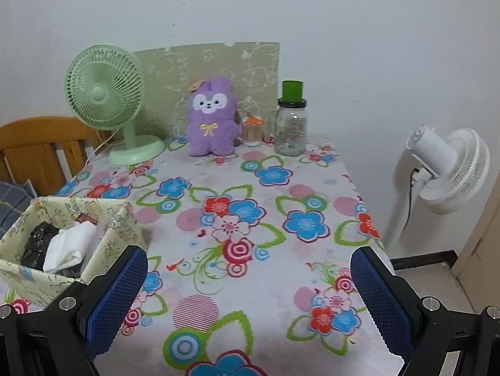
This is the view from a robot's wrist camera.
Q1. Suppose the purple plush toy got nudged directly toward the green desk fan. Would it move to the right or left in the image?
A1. left

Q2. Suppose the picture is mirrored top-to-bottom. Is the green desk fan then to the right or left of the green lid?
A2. left

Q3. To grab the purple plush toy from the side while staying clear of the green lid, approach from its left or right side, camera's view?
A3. left

